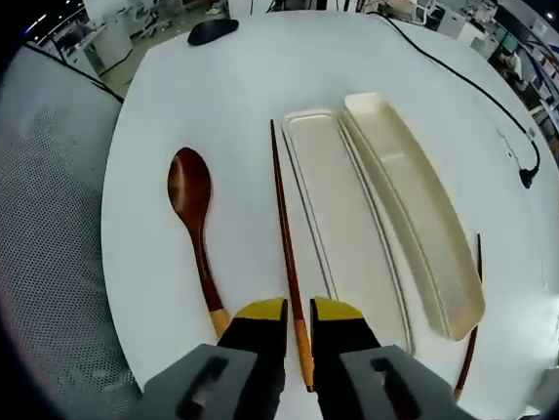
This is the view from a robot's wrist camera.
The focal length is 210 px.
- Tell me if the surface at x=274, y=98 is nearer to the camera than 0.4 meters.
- yes
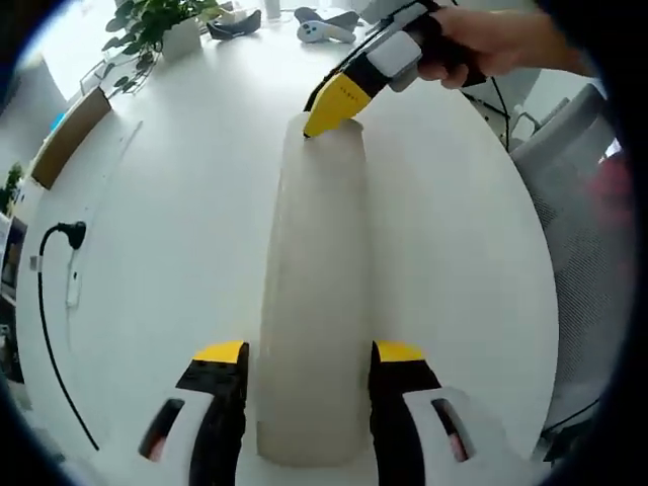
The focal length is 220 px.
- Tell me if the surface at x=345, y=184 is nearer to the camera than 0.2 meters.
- yes
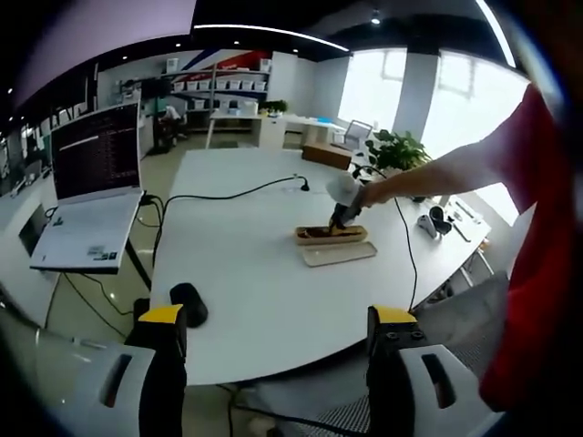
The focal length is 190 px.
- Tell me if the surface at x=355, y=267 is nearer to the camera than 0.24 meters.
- no
